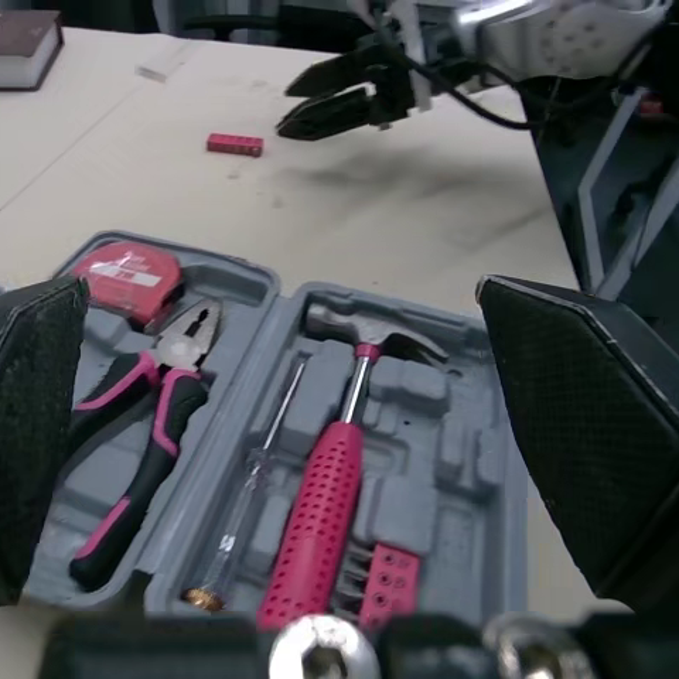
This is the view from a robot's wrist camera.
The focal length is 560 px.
If a cursor that belongs on the tape measure located at (125, 269) sat on the pink hammer located at (331, 481) instead, which way would it be off, right or left?
right
Keeping the tape measure located at (125, 269) visible while masking the slim screwdriver located at (252, 488), from which side of the image should a card slide in: left or right?
right
